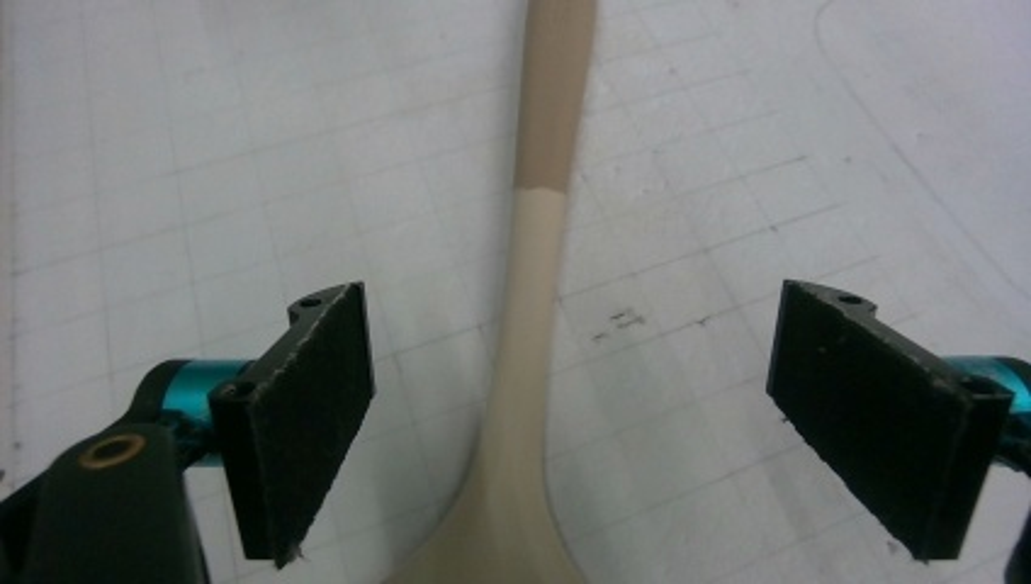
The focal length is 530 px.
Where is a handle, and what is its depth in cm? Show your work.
Location: (545, 122)
Endpoints: (520, 90), (583, 97)
Size in pixels = √((583 - 520)² + (97 - 90)²) = 63 px
True size ≈ 2.1 cm
Depth = focal length · true size / size in pixels = 530 · 2.1 / 63 = 17.7 cm
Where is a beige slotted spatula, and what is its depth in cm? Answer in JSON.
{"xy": [494, 541], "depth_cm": 12.4}
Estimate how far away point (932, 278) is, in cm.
15.7
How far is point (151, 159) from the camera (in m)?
0.164
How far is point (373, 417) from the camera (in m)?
0.136
